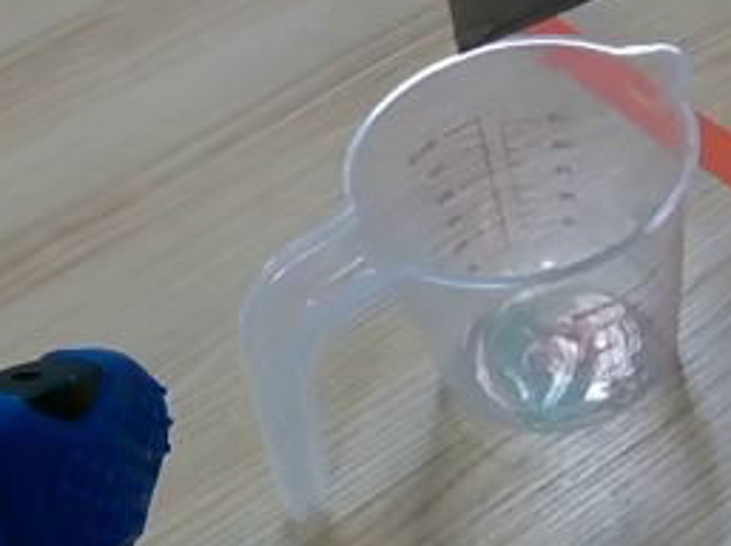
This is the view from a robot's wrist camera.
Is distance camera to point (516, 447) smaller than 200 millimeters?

no

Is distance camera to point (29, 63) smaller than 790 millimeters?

yes

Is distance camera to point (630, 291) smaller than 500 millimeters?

yes

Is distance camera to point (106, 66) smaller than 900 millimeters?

yes

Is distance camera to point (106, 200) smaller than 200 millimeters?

no

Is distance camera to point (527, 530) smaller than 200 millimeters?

no

